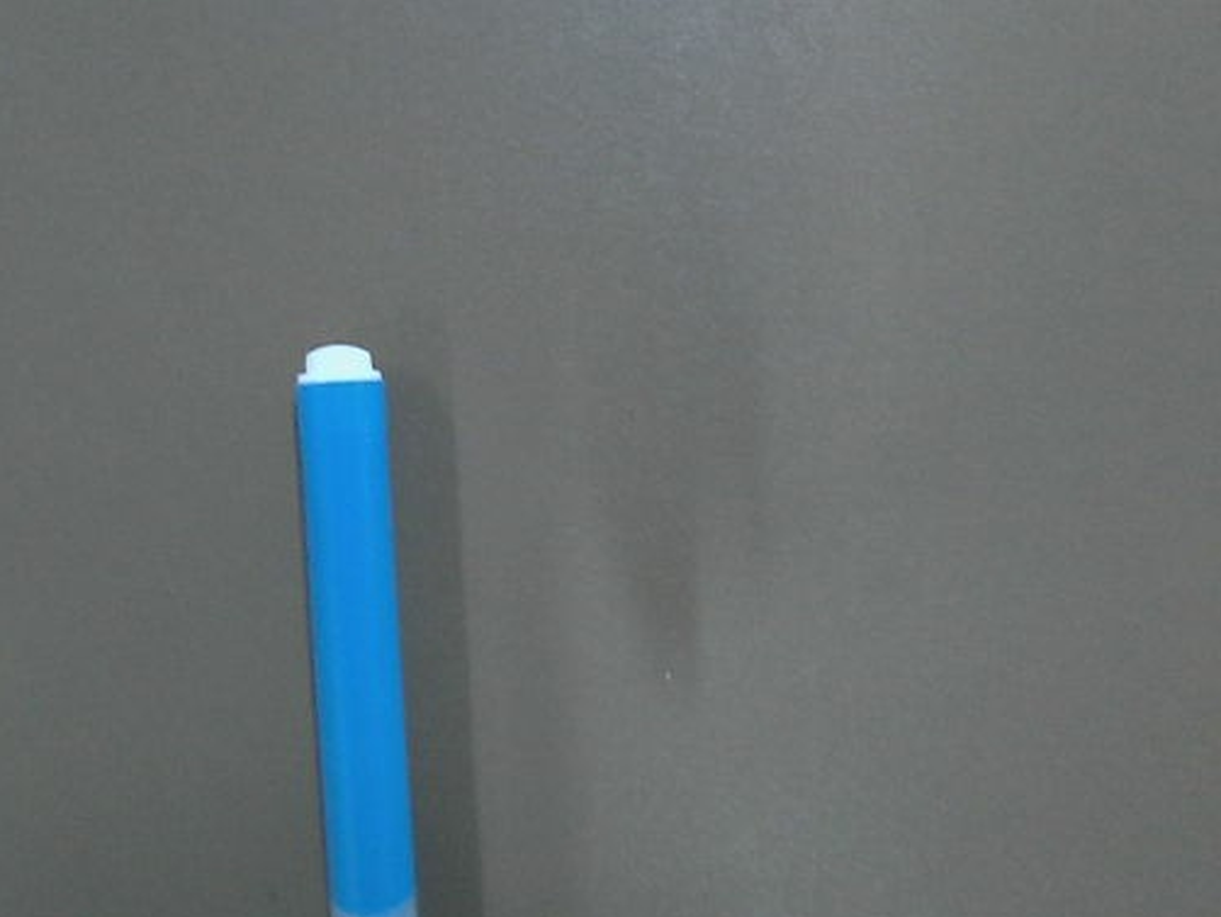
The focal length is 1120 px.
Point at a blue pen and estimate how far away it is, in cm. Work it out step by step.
Position in the image: (349, 521)
Endpoints: (315, 661), (400, 656)
Size in the image = sqrt((400 - 315)^2 + (661 - 656)^2) = 85 px
Real size: about 1.5 cm
Distance from the camera = focal length * real size / size in the image = 1120 * 1.5 / 85 = 19.8 cm
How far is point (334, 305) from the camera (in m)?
0.20
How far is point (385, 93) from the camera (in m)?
0.20
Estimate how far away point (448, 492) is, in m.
0.20
